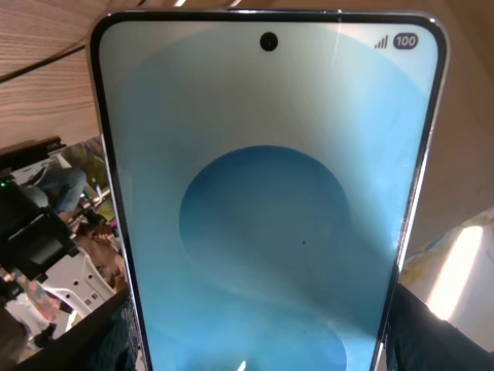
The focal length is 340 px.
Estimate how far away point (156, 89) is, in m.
0.068
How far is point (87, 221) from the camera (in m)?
1.754
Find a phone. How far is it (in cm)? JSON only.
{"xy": [266, 106], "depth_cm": 7.0}
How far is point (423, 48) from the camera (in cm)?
6.4
